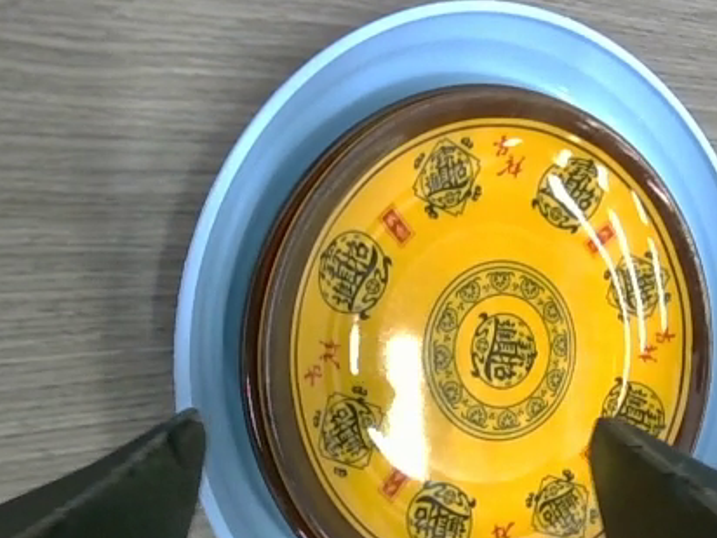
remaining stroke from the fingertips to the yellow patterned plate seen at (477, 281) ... 6.3cm
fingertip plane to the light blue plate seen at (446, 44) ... 10.6cm
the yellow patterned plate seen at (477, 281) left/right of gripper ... right
